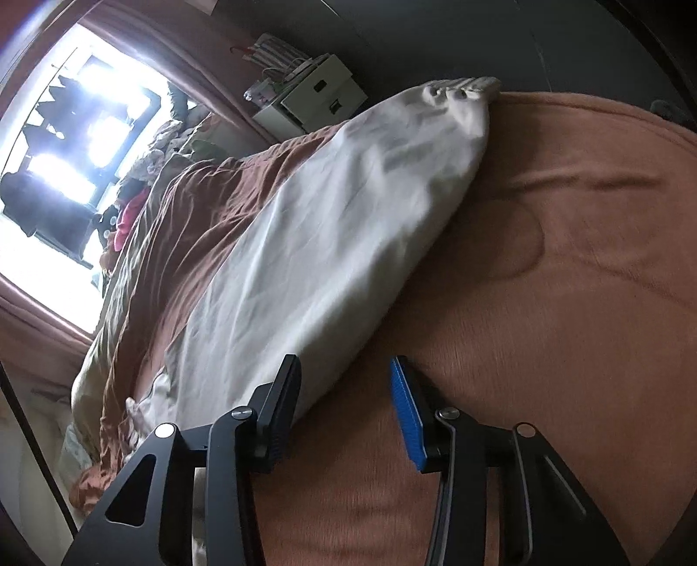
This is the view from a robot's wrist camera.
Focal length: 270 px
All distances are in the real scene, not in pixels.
**Question:** how far away is the point at (x=408, y=220) from the point at (x=371, y=149)
**Answer:** 63 mm.

**Question:** Locate the small white cabinet and estimate the distance from the camera (mm).
**Answer:** (x=314, y=98), 956 mm

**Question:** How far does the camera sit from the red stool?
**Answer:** I don't see a red stool.

**Question:** Identify the one closer to the camera: the point at (x=378, y=205) or the point at (x=464, y=402).
**Answer:** The point at (x=464, y=402).

